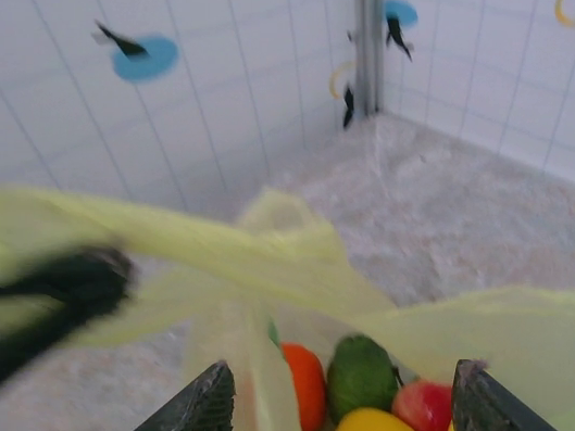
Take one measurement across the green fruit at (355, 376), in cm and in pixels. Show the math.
True size: about 5.2 cm
Endpoints: (328, 383), (393, 367)
Size in pixels = sqrt((393 - 328)^2 + (383 - 367)^2) = 67 px
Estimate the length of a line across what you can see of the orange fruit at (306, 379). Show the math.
True size: about 6.7 cm
Endpoints: (298, 344), (319, 429)
Size in pixels = sqrt((319 - 298)^2 + (429 - 344)^2) = 88 px
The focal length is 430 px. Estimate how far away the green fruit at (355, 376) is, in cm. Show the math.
Distance from the camera = focal length * true size / size in pixels = 430 * 5.2 / 67 = 33.4 cm
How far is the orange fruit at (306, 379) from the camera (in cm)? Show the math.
Distance from the camera = focal length * true size / size in pixels = 430 * 6.7 / 88 = 32.7 cm
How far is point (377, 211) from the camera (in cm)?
56.3
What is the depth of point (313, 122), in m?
0.760
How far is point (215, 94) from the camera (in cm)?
60.5
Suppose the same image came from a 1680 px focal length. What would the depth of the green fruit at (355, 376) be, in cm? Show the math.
Distance from the camera = focal length * true size / size in pixels = 1680 * 5.2 / 67 = 130.4 cm
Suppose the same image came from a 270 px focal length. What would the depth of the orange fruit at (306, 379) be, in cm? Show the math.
Distance from the camera = focal length * true size / size in pixels = 270 * 6.7 / 88 = 20.6 cm
